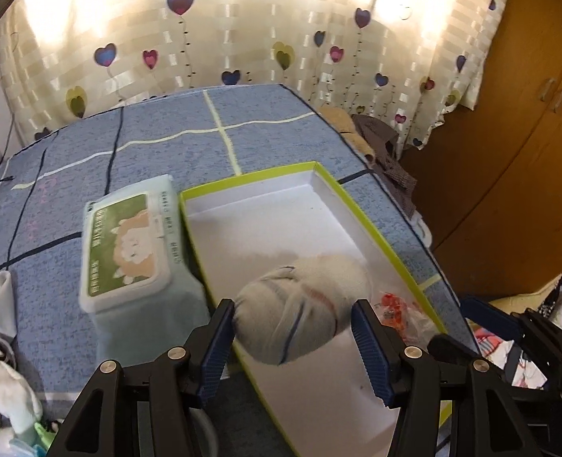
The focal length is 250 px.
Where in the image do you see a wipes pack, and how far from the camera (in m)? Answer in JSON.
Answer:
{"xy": [128, 246], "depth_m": 0.133}

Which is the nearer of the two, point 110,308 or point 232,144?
point 110,308

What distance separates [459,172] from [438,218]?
8.69 inches

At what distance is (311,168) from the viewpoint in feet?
0.889

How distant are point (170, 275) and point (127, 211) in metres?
0.067

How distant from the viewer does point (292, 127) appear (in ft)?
1.172

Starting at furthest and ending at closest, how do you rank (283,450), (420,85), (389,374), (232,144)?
(420,85)
(232,144)
(283,450)
(389,374)

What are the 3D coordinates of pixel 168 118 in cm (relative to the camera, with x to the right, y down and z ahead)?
(-18.6, -18.4, 34.7)

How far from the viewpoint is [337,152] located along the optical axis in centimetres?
32.4

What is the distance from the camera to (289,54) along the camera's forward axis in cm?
48.2

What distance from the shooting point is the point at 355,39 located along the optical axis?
20.33 inches

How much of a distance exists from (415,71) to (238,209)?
28.94 inches

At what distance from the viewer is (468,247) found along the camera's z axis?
753mm

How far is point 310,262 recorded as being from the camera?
0.388 ft

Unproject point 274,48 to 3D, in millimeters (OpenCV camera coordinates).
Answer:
(-21, -432, 475)

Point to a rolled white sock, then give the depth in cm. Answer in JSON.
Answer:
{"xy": [302, 306], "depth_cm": 9.8}

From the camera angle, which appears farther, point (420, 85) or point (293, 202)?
point (420, 85)

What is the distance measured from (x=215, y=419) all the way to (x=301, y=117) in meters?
0.412

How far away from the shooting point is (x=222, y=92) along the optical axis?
422mm
